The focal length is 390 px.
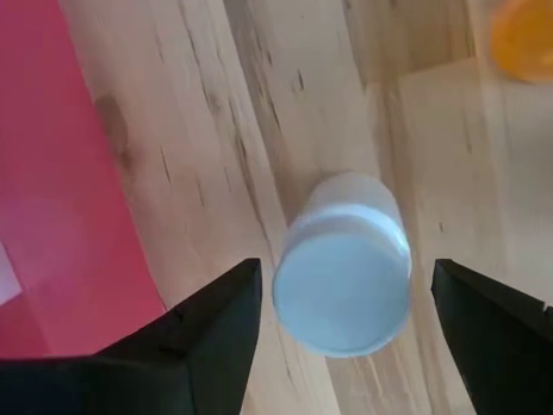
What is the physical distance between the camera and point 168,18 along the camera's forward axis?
158 millimetres

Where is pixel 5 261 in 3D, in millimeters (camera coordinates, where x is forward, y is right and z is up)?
(153, -99, -20)

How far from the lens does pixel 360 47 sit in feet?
0.474

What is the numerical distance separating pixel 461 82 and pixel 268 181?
0.282 ft

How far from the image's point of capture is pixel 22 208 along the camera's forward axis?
0.126 m

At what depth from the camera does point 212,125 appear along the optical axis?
0.166 metres

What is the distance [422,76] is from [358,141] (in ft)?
0.113

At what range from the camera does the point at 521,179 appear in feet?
0.470

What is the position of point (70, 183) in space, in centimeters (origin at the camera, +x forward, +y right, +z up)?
(14.9, -7.4, 0.9)

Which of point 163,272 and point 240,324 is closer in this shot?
point 240,324

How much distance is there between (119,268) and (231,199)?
0.054m

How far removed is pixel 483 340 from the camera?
0.248ft

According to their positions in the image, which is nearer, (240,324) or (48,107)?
(240,324)

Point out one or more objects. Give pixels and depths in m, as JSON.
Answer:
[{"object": "tray", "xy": [12, 147], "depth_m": 0.126}, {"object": "orange bottle", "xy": [536, 39], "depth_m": 0.113}, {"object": "white bottle", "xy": [342, 278], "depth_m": 0.095}, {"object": "tabletop", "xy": [453, 206], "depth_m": 0.152}]

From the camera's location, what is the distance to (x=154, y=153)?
17.5 centimetres

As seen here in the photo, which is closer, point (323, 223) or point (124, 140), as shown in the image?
point (323, 223)

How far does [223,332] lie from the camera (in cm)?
7.5

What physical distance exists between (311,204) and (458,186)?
0.213 feet
